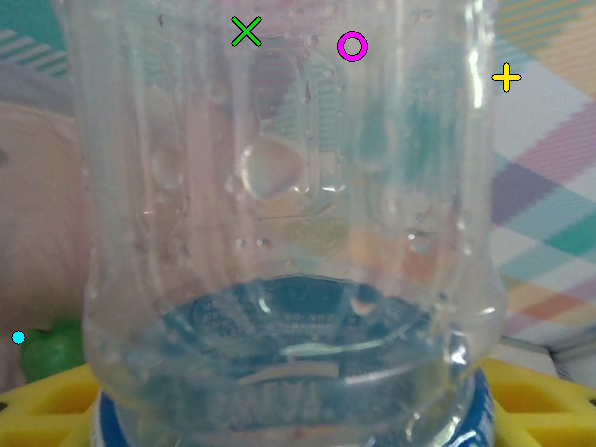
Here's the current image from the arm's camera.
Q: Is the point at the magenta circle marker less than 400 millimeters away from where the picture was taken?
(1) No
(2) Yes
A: (2)
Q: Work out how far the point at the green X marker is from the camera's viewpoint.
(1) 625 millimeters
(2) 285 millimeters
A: (2)
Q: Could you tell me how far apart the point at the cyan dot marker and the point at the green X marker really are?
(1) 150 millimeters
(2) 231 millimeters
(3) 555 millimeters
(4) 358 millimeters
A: (4)
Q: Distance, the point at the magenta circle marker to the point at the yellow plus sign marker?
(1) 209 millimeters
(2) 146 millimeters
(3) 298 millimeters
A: (2)
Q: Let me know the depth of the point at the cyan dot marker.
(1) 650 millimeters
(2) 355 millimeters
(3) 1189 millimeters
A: (2)
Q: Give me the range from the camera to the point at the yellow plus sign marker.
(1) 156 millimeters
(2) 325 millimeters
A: (2)
